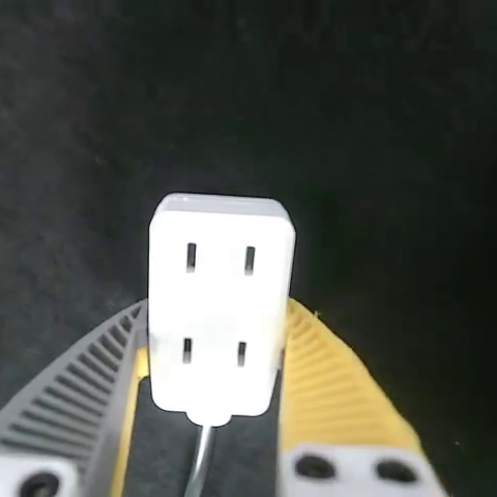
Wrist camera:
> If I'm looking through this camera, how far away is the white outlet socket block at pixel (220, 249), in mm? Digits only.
100
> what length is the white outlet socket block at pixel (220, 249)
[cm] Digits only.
5.6
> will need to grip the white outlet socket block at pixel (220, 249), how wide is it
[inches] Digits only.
1.2
